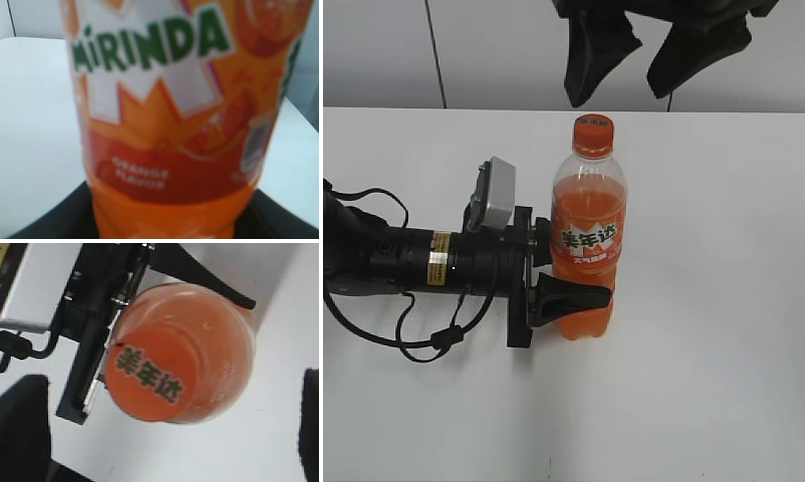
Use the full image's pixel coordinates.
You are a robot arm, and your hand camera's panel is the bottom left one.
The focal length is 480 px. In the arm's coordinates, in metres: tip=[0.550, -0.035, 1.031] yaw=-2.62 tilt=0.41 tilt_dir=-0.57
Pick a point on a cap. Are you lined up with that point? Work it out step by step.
Cap: pixel (150, 371)
Going straight down, the gripper lands at: (189, 390)
Error right in the image: about -0.012 m
Error up in the image: about 0.005 m
Image right, in the arm's axes = (cos(yaw), sin(yaw)) = (cos(-2.62), sin(-2.62)) = (-0.867, -0.498)
Image up, in the arm's axes = (-sin(yaw), cos(yaw)) = (0.498, -0.867)
Move = error right * image right + error up * image up = -0.012 * (-0.867, -0.498) + 0.005 * (0.498, -0.867) = (0.013, 0.002) m
Goal = tip + move = (0.550, -0.035) + (0.013, 0.002) = (0.563, -0.033) m
Length of the move = sqrt(0.013^2 + 0.002^2) = 0.013 m
Lined up (within 0.02 m)? 0.013 < 0.02, so yes
